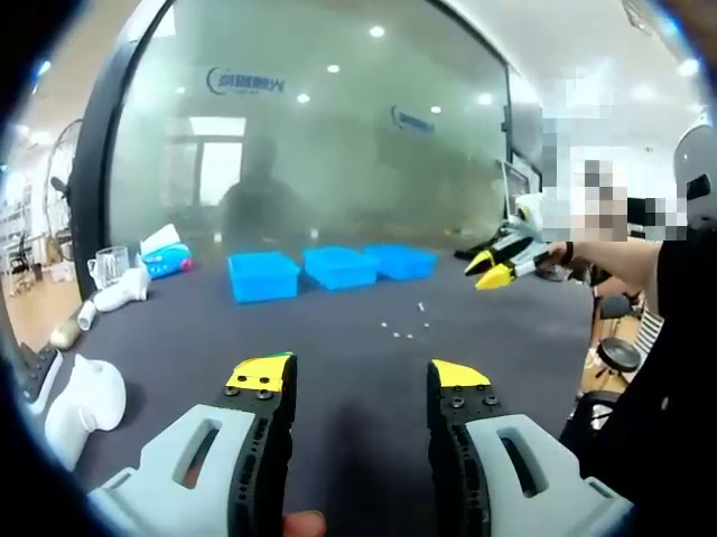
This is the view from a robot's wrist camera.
(1) i need the depth for point [356, 357]
Roughly is fine. Say it as you would aloud.
Solution: ten inches
(2) Estimate the depth separation of point [208, 91] relative to point [530, 233]. Roughly is fine. Say it as you would aloud.
Solution: four inches
(3) please estimate depth for point [468, 227]
Roughly is fine. Say it as you would aloud.
Solution: forty-five inches
(4) Where along the depth axis is point [513, 288], counting from the camera? Roughly is fine. Say it as you would aloud.
Solution: twenty inches
(5) How far does the camera sit from point [403, 327]? Roughly is fine. Say it as you would aloud.
Solution: thirteen inches
